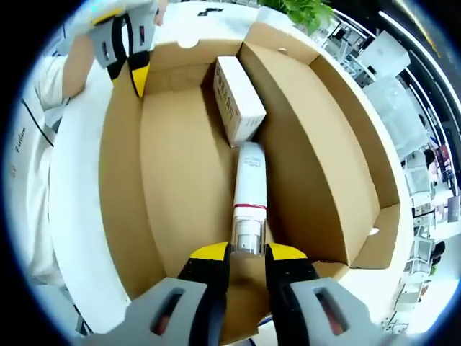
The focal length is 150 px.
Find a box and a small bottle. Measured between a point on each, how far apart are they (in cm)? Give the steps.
Box: pixel (242, 111), depth: about 13.4 cm
Small bottle: pixel (250, 198), depth: about 12.7 cm
Gap in the image plane: about 8.0 cm
Depth gap = 13.4 - 12.7 = 0.7 cm
Distance = sqrt(gap in the image plane^2 + depth gap^2) = sqrt(8.0^2 + 0.7^2) = 8.0 cm
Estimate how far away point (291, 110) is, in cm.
12.2
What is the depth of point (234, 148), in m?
0.19
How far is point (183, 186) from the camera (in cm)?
16.0
